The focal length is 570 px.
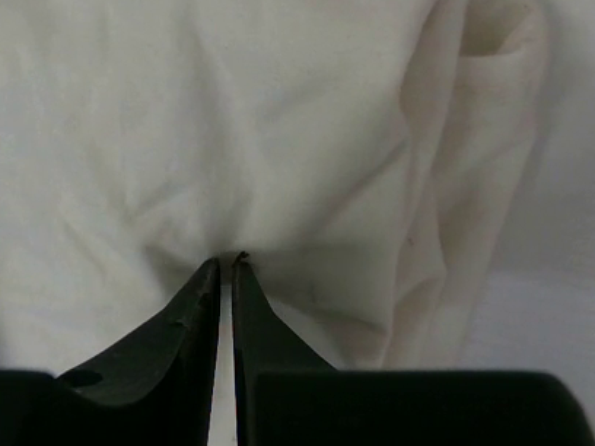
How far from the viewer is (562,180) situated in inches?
5.45

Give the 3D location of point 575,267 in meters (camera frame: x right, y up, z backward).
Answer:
(0.067, -0.011, -0.145)

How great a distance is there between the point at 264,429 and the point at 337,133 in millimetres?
105

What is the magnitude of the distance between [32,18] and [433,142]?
122 mm

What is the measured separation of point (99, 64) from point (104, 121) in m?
0.02

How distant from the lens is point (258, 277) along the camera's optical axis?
15.0cm

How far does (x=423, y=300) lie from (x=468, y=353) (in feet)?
0.08

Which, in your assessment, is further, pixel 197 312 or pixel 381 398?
pixel 197 312

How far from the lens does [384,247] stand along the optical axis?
14.0 centimetres

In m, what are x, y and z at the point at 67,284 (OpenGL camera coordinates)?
(-0.075, -0.020, -0.182)

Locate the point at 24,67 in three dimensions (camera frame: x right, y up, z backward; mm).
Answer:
(-84, 48, -168)

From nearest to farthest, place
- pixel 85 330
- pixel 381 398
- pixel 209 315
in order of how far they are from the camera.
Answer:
pixel 381 398
pixel 209 315
pixel 85 330

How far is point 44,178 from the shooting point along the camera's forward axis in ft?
0.57

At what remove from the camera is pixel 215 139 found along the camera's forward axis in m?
0.14

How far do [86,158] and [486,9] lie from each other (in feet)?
0.38

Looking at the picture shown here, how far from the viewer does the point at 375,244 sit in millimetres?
140

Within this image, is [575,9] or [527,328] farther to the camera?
[527,328]

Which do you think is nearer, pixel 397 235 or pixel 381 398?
pixel 381 398

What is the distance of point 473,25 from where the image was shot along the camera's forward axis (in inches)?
5.07

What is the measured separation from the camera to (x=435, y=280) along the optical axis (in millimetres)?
147

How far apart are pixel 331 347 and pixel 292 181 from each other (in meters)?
0.04

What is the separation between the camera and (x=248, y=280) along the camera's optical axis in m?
0.13

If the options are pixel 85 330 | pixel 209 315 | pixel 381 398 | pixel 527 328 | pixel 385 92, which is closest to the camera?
pixel 381 398
